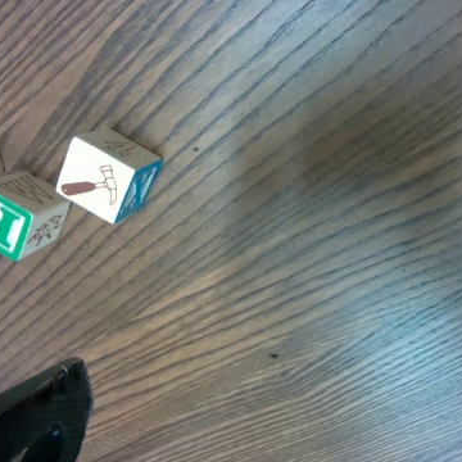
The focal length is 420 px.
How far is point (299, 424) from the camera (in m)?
0.25
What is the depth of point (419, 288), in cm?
21.0
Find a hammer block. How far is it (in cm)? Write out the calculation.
Location: (111, 168)
Edge pixels: (68, 152), (147, 196)
Span in pixels = √((147 − 68)² + (196 − 152)²) = 90 px
Actual span ≈ 3.9 cm
Depth = focal length × actual span ÷ span in pixels = 420 × 3.9 ÷ 90 = 18.2 cm
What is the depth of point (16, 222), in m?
0.19
